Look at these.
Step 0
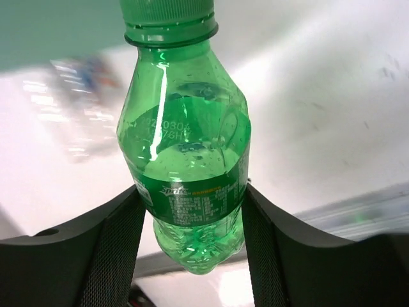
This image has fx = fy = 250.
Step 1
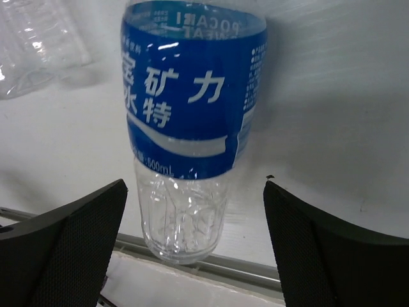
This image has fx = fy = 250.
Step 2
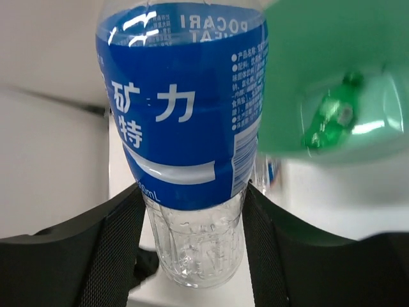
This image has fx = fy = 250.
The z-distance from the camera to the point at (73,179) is 0.909 meters.
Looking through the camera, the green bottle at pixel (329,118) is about 0.465 meters away.
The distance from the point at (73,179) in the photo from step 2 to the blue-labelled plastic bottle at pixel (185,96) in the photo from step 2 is 0.961 meters.
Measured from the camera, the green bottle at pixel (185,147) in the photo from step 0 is 0.087 meters away.
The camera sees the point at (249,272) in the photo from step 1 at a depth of 0.275 meters.
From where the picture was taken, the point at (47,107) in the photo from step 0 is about 0.449 meters away.
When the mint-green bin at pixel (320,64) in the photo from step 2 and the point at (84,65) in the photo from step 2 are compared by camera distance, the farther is the point at (84,65) in the photo from step 2.
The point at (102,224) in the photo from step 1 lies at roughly 0.117 meters from the camera.
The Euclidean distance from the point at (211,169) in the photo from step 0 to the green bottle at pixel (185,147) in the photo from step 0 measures 0.012 meters.
